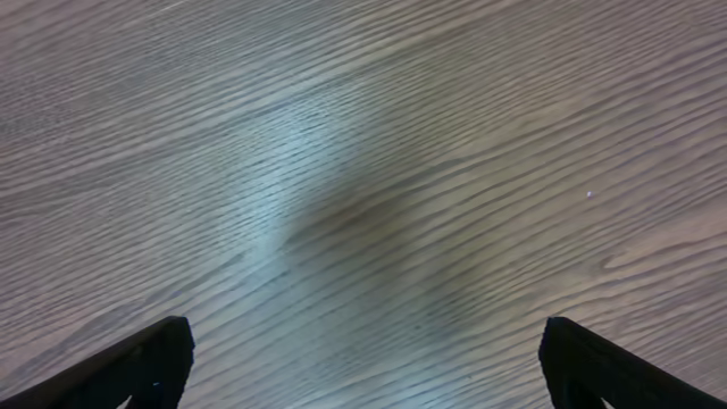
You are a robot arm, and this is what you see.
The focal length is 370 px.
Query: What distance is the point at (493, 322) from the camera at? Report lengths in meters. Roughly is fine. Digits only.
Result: 0.27
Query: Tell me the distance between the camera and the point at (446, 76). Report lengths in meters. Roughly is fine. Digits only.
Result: 0.25
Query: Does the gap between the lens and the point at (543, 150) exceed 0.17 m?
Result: Yes.
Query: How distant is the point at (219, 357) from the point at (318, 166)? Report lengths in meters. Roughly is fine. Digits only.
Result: 0.15
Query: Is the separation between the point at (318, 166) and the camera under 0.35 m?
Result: Yes.
